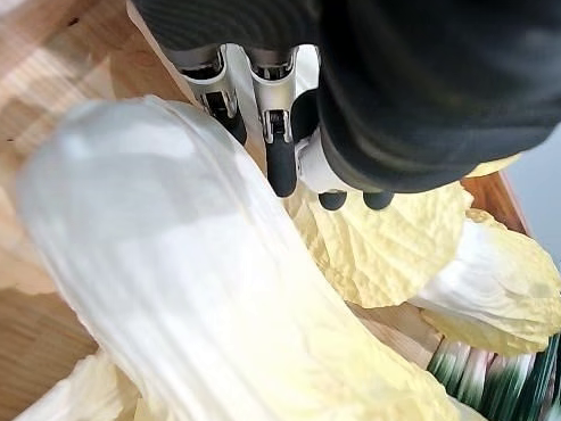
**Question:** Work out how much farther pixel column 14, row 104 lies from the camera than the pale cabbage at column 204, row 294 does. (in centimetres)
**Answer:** 5.6

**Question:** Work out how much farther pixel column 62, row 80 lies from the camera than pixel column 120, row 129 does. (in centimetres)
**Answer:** 6.1

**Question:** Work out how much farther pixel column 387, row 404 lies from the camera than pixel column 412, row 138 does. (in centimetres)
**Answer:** 7.6

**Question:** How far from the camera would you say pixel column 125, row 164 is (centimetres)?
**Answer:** 12.8

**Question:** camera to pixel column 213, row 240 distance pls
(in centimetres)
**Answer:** 12.9

